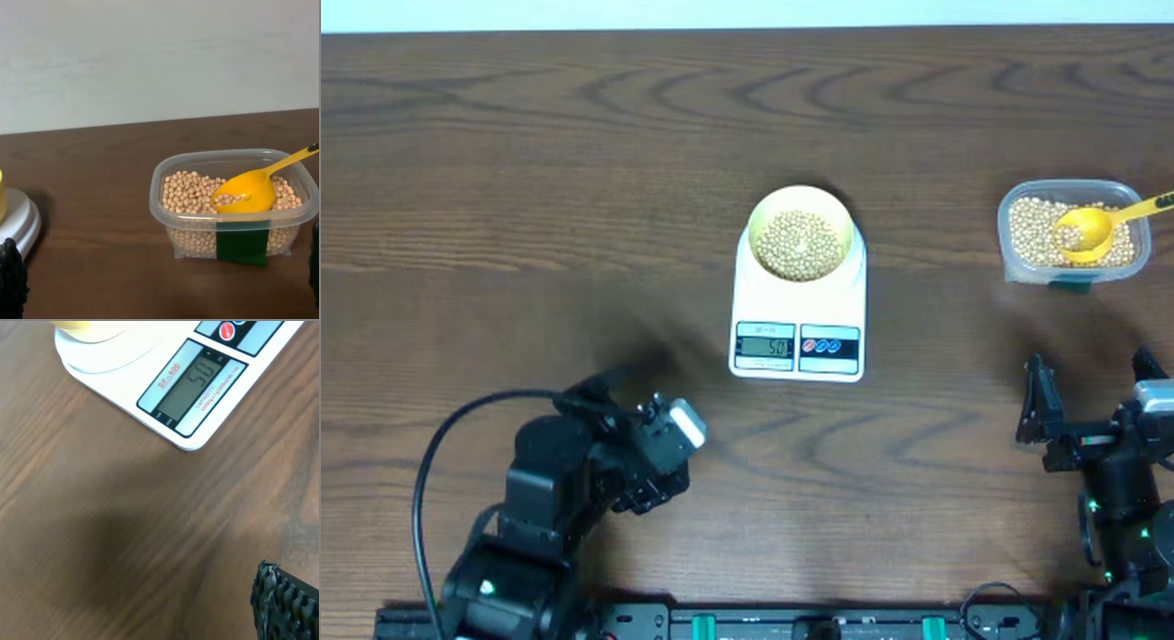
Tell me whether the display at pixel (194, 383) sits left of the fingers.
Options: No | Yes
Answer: No
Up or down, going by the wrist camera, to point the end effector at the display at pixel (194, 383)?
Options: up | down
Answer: up
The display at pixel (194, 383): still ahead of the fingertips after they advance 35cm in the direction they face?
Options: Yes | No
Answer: No
